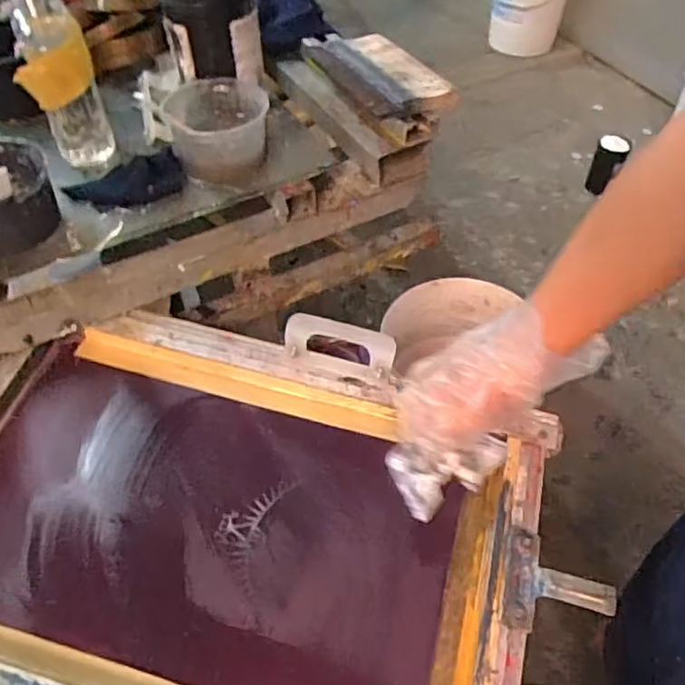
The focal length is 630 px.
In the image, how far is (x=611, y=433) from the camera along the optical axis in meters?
1.373

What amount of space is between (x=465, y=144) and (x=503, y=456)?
1618 millimetres

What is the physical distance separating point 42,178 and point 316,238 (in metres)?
0.298

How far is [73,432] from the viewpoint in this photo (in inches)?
25.67

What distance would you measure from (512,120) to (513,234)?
1.798 feet

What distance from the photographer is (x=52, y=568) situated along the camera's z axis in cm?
58.7

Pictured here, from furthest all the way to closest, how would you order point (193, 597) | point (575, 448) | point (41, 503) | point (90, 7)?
point (575, 448) → point (90, 7) → point (41, 503) → point (193, 597)

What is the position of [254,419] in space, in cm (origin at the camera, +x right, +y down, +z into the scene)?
(-9.2, 8.1, 65.2)

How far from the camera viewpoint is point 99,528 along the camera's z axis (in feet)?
1.974

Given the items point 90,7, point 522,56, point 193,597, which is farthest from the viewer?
point 522,56

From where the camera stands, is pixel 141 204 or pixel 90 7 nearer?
pixel 141 204

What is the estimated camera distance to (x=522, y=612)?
0.529 meters

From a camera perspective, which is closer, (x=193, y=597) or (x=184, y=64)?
(x=193, y=597)

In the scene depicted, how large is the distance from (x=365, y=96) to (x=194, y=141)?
203mm

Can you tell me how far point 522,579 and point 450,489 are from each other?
107mm

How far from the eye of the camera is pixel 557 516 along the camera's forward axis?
50.39 inches

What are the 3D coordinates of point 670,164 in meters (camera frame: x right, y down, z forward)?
(0.193, -0.105, 0.368)

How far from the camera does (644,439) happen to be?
54.22 inches

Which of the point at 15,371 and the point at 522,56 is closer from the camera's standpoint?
the point at 15,371

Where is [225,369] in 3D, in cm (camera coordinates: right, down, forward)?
(-12.6, 2.9, 67.1)

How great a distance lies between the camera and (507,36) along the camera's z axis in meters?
2.302

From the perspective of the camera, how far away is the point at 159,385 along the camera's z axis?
0.684m

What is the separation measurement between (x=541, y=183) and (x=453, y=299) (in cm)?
91.4
